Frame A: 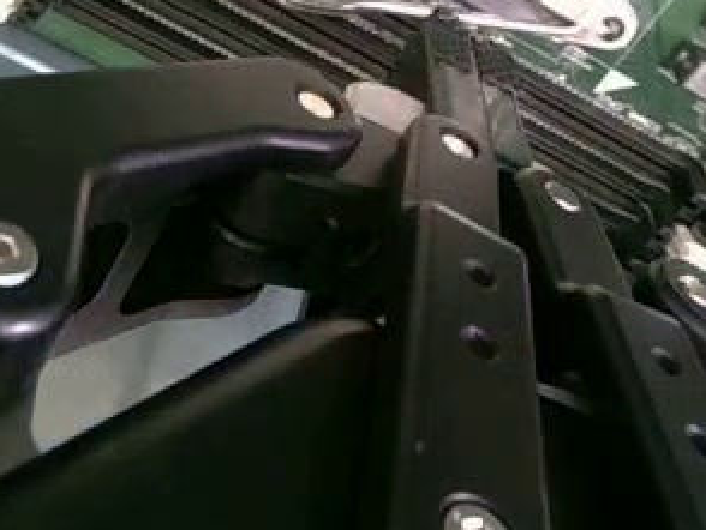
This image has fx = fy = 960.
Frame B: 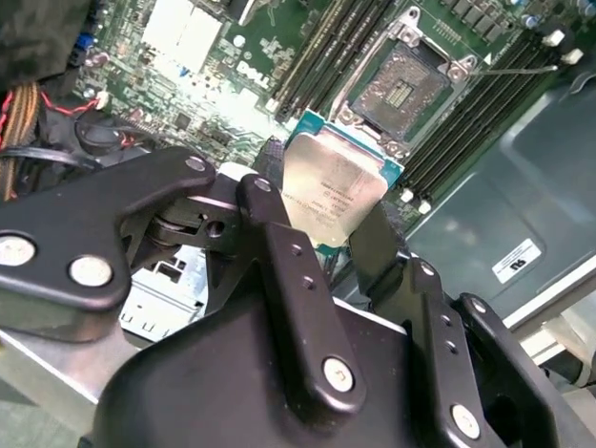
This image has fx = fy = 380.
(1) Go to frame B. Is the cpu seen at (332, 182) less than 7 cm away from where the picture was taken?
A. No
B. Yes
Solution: A
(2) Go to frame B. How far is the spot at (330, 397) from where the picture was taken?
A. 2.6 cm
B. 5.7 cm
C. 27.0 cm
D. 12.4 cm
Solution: B
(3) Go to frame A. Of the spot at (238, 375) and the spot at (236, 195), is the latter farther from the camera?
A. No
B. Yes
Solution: B
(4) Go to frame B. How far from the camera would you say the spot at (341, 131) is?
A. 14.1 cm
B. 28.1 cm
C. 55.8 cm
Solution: A
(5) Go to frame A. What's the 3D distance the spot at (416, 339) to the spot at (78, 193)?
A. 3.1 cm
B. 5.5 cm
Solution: A
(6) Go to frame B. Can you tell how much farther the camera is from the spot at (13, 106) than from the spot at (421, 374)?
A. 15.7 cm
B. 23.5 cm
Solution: A
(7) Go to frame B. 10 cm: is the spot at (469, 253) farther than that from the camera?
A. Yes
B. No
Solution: A
